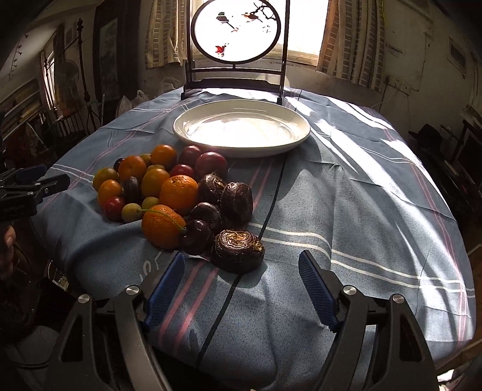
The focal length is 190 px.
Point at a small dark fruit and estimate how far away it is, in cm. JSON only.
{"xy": [196, 238], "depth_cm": 14.4}
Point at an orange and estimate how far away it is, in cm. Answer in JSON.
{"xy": [159, 228], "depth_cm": 14.5}
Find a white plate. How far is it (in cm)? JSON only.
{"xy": [235, 128], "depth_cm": 35.0}
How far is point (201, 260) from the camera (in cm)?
14.9
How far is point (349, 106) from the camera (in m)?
0.612
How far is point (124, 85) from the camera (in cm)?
116.4
